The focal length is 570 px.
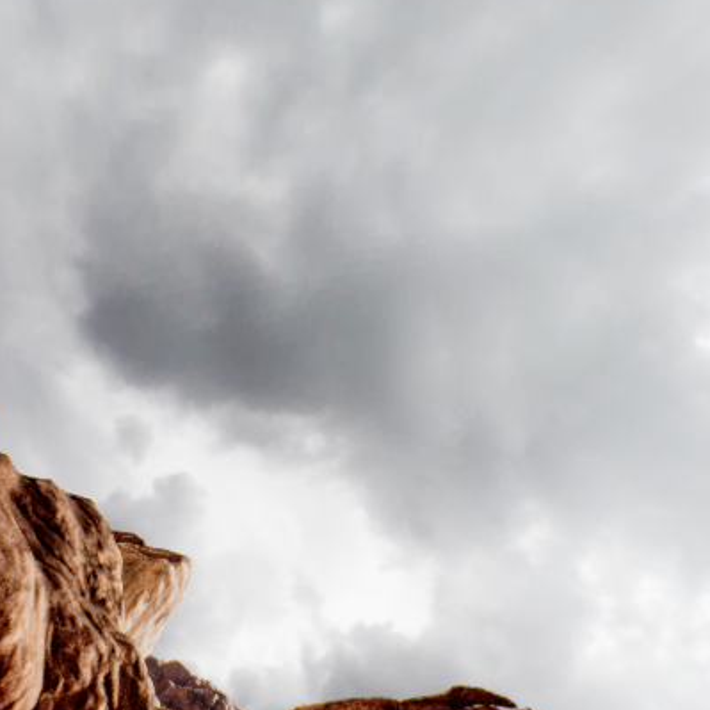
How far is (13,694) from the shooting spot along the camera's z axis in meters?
12.1

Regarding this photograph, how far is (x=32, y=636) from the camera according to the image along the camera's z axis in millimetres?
13175

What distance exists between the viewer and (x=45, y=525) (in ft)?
57.5

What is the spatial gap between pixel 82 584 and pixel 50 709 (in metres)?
4.57

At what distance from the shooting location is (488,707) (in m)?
30.3

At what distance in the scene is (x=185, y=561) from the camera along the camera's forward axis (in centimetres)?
3561

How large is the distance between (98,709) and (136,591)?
18522mm

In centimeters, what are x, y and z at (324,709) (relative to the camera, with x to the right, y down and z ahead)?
(-184, 2136, 3147)

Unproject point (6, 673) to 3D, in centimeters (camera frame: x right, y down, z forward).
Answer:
(-834, 762, 1187)

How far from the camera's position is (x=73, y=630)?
1486 centimetres

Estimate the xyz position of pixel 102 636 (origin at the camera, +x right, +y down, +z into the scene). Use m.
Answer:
(-7.87, 8.78, 15.92)

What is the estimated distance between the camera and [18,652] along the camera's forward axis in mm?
12321

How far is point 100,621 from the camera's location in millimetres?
16382

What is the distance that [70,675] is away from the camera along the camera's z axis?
563 inches

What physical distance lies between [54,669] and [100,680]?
186 centimetres
